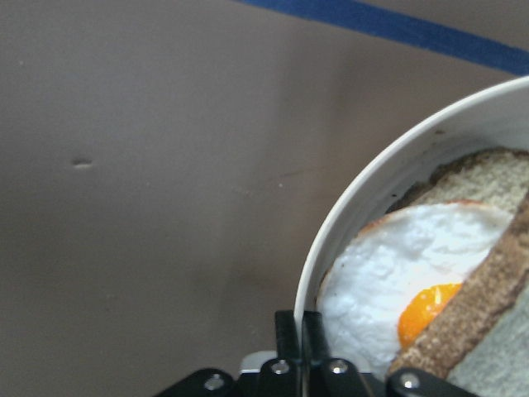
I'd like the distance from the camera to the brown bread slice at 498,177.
14.5 centimeters

